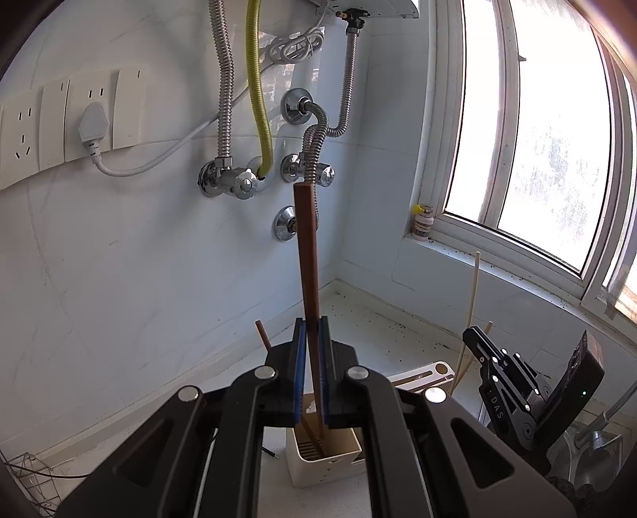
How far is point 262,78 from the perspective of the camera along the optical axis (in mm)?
261

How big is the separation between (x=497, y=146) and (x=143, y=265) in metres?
0.708

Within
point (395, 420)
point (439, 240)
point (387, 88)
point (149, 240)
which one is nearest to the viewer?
point (395, 420)

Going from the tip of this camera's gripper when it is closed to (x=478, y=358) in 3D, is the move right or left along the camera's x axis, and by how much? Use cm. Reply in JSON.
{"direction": "right", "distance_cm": 16.5}

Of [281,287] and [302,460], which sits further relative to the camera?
[281,287]

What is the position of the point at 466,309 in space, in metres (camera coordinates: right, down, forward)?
(0.350, 0.097, 0.484)

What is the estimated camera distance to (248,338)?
464 mm

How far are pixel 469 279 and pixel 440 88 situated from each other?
0.446m

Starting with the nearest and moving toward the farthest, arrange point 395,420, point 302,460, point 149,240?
1. point 395,420
2. point 302,460
3. point 149,240

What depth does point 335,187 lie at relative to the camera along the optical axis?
514 mm

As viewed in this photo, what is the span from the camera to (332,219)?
1.829 ft

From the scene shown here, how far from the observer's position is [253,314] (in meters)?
0.461

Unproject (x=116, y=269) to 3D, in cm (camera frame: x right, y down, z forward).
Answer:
(-23.2, 0.2, 21.7)

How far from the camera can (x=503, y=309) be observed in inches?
16.59

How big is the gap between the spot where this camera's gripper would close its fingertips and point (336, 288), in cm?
56.3

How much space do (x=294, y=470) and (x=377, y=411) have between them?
0.254 m

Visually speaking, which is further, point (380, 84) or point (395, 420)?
point (380, 84)

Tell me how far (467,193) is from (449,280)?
0.217 meters

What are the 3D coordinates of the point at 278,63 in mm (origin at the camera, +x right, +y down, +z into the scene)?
(-49, -276, 245)

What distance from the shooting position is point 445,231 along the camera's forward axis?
0.524m

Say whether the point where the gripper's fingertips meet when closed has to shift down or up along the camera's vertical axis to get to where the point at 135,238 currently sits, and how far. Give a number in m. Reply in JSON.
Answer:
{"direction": "up", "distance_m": 0.069}

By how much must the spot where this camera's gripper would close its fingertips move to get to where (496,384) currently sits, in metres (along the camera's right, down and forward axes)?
(0.152, 0.063, 0.015)

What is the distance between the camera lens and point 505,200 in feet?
1.471

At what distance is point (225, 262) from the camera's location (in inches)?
14.11

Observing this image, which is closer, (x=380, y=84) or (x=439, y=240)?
(x=380, y=84)

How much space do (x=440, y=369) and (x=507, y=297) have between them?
302mm

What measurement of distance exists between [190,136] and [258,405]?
10.54 inches
